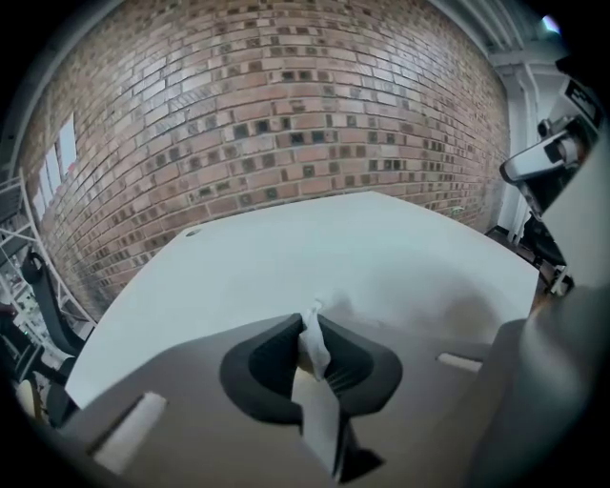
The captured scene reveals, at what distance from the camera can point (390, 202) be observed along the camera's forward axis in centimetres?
41.7

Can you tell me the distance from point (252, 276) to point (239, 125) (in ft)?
1.626

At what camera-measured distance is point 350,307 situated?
149mm

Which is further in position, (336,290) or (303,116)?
(303,116)

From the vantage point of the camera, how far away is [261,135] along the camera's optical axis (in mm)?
409

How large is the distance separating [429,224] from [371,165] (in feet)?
1.284

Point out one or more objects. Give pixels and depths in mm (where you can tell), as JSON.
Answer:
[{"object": "tissue", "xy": [315, 351]}, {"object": "table", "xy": [381, 257], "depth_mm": 206}]

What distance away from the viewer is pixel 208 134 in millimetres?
362

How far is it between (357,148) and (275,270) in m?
0.561

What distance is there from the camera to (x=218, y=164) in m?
0.418

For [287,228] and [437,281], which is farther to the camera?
[287,228]

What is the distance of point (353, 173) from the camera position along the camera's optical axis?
53.8 cm

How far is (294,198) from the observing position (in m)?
0.537

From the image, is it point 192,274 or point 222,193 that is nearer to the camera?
point 192,274

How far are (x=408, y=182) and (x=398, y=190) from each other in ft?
0.247

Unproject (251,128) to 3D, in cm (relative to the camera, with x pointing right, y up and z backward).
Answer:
(-18.2, 38.6, -38.9)

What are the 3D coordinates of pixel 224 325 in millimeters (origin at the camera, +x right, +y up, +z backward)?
(-94, -96, -141)

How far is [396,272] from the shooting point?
6.96 inches
